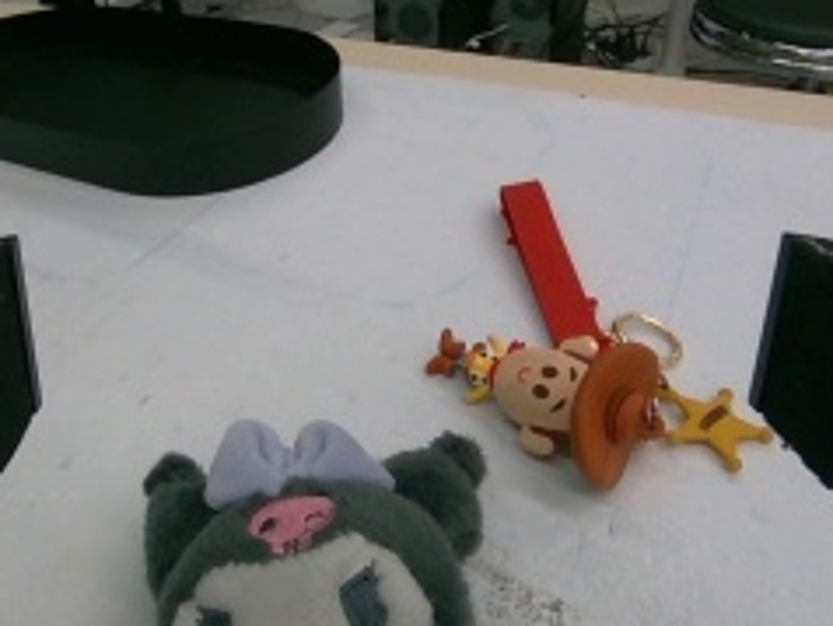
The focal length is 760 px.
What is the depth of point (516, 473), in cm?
22.0
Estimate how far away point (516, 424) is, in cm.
23.4
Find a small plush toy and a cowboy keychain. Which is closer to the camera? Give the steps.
Small plush toy: pixel (313, 540), depth: about 14.9 cm
Cowboy keychain: pixel (575, 389), depth: about 21.1 cm
Compare the depths: 14.9 < 21.1
Closer to the camera: small plush toy
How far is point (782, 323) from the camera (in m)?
0.087
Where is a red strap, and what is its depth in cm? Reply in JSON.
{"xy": [565, 309], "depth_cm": 26.3}
